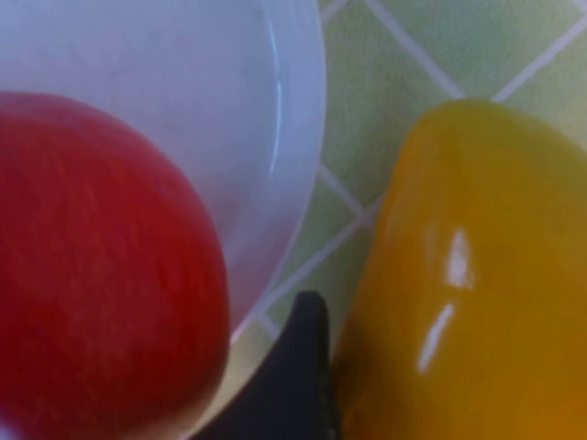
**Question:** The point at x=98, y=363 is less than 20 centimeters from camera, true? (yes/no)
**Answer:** Yes

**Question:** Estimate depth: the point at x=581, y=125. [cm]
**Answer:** I'd estimate 15.2 centimeters.

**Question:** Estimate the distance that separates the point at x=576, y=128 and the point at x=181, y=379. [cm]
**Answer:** Just about 12.5 centimeters.

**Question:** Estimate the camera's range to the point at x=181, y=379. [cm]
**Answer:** It's 9.4 centimeters away.

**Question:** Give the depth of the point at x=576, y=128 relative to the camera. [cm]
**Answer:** Roughly 15.2 centimeters from the viewpoint.

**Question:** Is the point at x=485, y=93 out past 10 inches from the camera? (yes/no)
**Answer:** No

